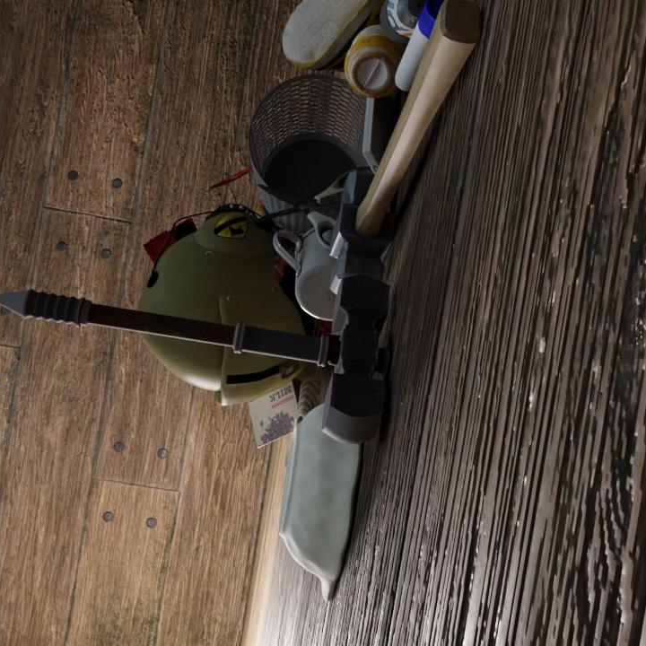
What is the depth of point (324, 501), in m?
0.78
